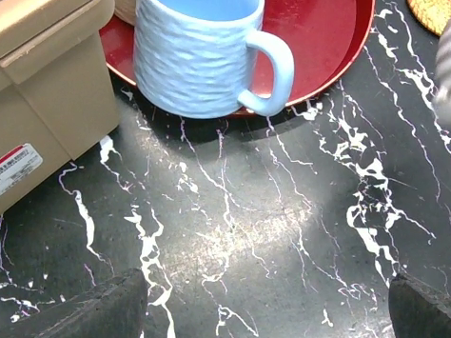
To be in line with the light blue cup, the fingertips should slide 4.7 centimetres to the left.
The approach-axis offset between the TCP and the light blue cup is 19.8 centimetres.
